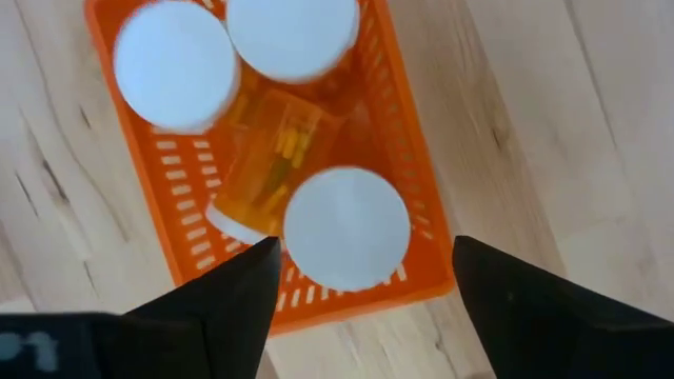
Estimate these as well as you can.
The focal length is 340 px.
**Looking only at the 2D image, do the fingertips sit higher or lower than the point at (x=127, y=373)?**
higher

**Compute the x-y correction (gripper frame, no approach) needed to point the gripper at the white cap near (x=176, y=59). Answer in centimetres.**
left 6.8 centimetres, up 5.9 centimetres

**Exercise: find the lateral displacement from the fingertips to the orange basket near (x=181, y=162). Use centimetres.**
left 8.5 centimetres

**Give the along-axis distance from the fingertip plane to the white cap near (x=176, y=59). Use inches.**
approx. 1.3 inches

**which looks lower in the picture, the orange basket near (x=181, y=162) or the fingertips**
the fingertips

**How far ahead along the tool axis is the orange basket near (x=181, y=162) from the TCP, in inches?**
approx. 2.3 inches

